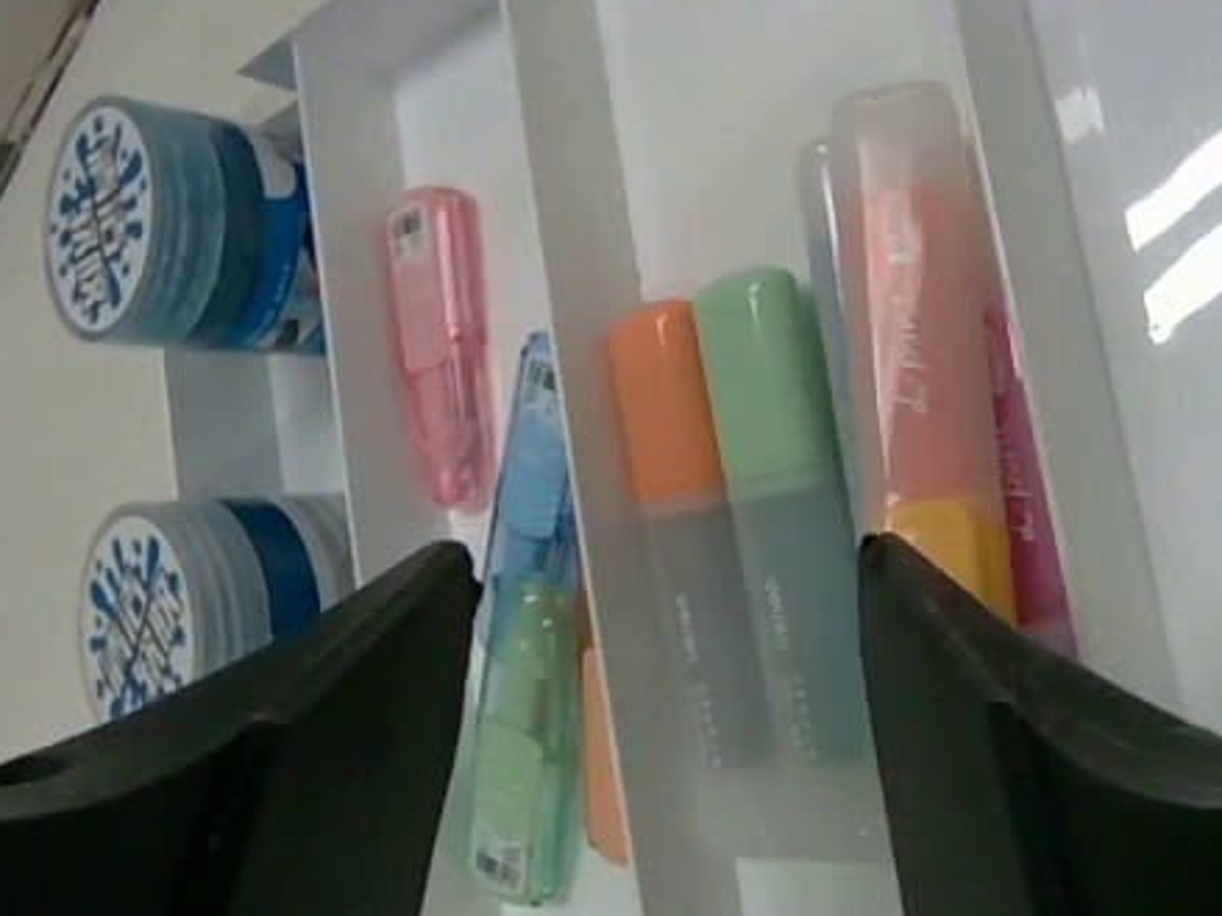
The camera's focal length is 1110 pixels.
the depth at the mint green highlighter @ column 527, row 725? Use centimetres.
I'd say 26.3 centimetres.
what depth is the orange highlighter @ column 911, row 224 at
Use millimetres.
Its depth is about 191 millimetres.
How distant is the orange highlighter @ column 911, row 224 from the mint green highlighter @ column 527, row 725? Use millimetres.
I'd say 151 millimetres.
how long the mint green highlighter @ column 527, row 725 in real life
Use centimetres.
Around 8.3 centimetres, longest side.
